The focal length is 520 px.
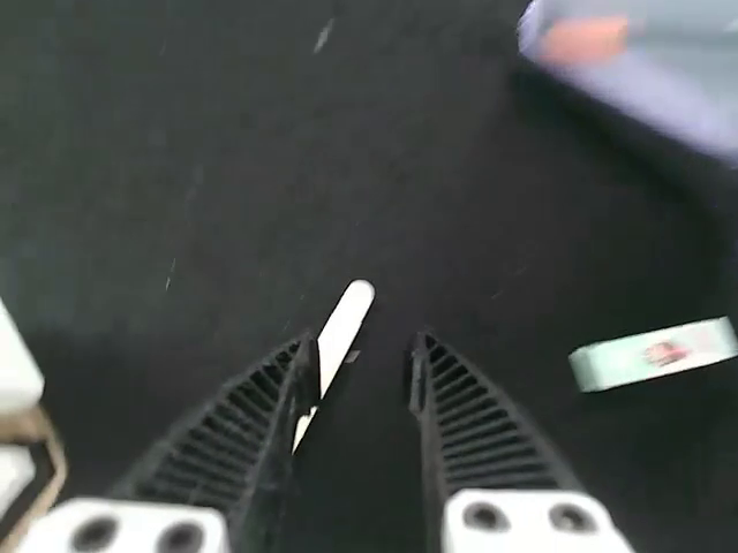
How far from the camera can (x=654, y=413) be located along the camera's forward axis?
0.695ft

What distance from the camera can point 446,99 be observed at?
243 mm

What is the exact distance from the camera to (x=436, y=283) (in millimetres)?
213

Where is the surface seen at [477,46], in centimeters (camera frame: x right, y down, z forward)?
(4.9, -11.3, 25.5)

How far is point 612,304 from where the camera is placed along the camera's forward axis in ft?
0.73

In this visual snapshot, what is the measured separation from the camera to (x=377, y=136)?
22.8 centimetres

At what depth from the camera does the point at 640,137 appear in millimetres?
250

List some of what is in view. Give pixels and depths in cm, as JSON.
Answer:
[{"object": "white pen", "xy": [339, 327], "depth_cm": 20.5}]

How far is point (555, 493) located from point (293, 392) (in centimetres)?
6.0

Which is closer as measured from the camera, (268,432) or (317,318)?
(268,432)

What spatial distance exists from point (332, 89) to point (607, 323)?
0.512 ft

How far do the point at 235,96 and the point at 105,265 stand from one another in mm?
88

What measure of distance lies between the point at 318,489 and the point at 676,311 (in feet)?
0.55

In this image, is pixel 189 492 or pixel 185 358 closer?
pixel 189 492

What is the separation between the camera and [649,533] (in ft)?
0.65

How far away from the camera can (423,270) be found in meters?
0.21

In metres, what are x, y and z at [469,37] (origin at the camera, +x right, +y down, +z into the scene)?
(0.045, -0.118, 0.256)
